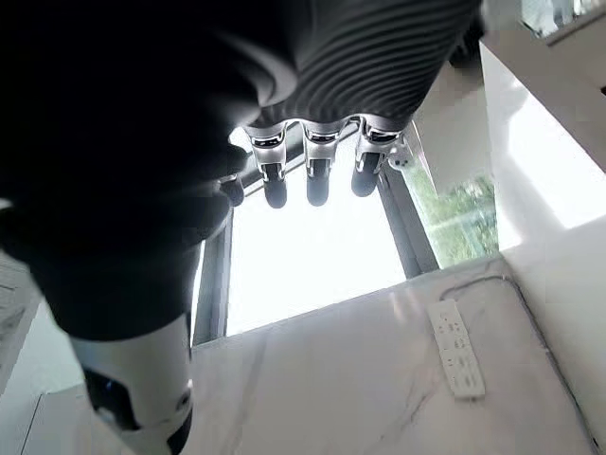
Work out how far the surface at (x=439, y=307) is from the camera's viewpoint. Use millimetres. 747 millimetres
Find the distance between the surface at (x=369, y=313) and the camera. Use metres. 0.83 metres
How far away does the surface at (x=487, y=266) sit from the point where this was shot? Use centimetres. 73 centimetres
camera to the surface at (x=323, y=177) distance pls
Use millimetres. 169 millimetres
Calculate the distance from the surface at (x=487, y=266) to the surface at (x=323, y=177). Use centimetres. 73 centimetres
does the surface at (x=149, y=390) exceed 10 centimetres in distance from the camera nope
